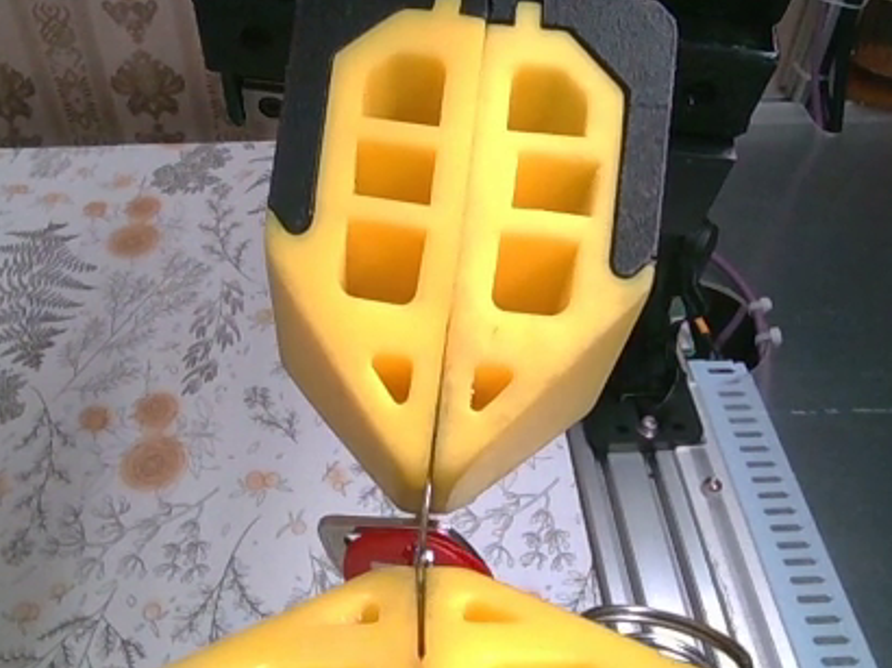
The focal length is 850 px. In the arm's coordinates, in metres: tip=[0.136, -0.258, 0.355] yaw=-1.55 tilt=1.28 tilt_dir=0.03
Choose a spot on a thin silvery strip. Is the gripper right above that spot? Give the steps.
Thin silvery strip: at (429, 492)
Where the gripper would land: below the picture
Offset right in the picture ≈ 0.001 m
Offset up in the picture ≈ 0.014 m
Picture right, in the arm's axes = (cos(yaw), sin(yaw)) = (cos(-1.55), sin(-1.55)) = (0.021, -1.000)
Picture up, in the arm's axes = (-sin(yaw), cos(yaw)) = (1.000, 0.021)
Move = offset right × picture right + offset up × picture up = 0.001 × (0.021, -1.000) + 0.014 × (1.000, 0.021) = (0.014, -0.001) m
Target = tip + move = (0.136, -0.258) + (0.014, -0.001) = (0.150, -0.259) m
Length of the move = √(0.014² + (-0.001)²) = 0.014 m
Lined up (within 0.02 m)? 0.014 < 0.02, so yes
